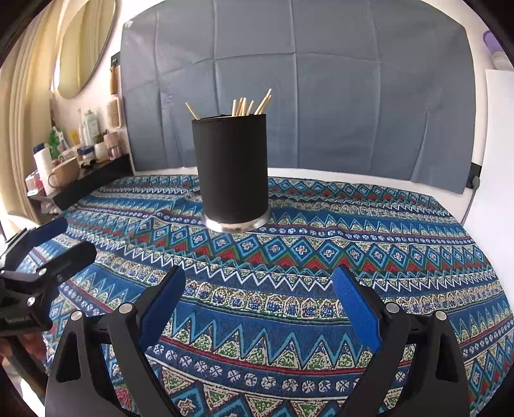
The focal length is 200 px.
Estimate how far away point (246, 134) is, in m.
0.24
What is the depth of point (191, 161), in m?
0.57
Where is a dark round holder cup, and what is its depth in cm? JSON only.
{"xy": [231, 149], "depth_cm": 24.1}
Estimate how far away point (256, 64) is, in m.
0.38
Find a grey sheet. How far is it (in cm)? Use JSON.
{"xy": [372, 83], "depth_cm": 33.9}
